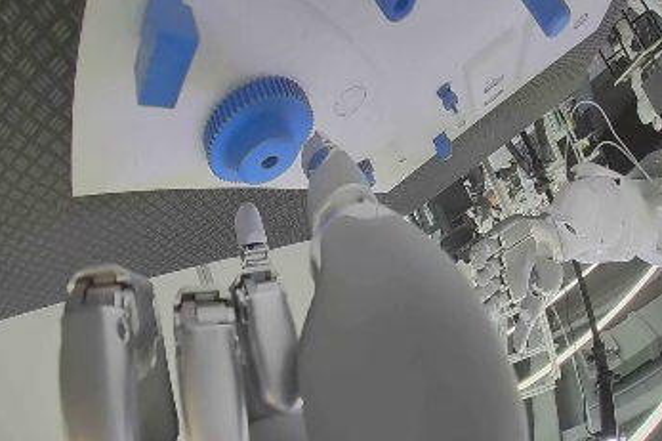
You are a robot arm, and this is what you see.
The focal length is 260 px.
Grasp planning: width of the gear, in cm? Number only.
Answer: 5.8
